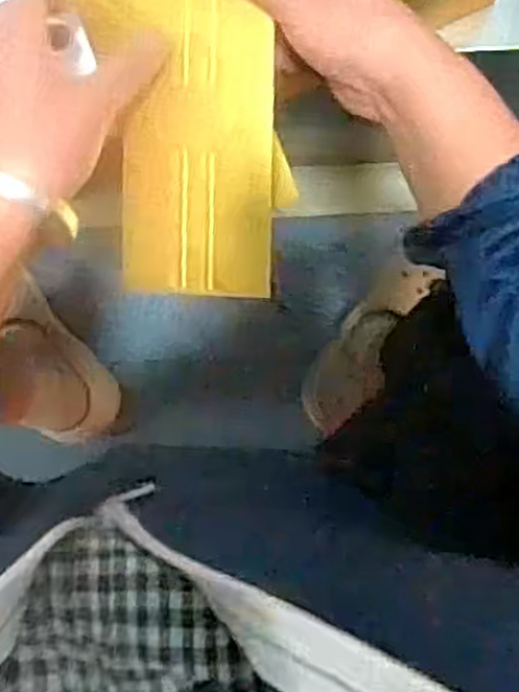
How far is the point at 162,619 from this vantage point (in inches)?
9.38

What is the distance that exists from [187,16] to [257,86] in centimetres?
5.4

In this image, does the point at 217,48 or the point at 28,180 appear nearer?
the point at 28,180

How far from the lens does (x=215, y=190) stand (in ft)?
1.45

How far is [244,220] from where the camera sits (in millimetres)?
440

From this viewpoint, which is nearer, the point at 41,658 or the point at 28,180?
the point at 41,658

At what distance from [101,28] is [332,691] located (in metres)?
0.38

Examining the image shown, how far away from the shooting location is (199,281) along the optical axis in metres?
0.45

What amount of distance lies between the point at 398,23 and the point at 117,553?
272 millimetres

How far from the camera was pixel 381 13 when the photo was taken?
380mm

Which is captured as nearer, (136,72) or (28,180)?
(28,180)

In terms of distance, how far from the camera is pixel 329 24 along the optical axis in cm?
38.8

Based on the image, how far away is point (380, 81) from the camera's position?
38.7cm

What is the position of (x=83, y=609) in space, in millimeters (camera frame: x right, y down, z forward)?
(-45, 67, 232)

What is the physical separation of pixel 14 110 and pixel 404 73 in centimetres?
18.8

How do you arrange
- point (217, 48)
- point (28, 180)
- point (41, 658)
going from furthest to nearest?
1. point (217, 48)
2. point (28, 180)
3. point (41, 658)

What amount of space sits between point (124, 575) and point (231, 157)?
0.831ft

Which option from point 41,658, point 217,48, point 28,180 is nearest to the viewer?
point 41,658

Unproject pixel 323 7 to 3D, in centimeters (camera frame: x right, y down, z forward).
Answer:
(3.1, -16.8, 38.8)

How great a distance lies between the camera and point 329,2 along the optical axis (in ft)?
1.27

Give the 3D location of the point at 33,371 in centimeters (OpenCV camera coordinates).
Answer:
(-21.5, 2.0, 82.4)

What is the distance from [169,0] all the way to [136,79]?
1.82 inches

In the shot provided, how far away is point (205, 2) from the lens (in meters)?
0.42
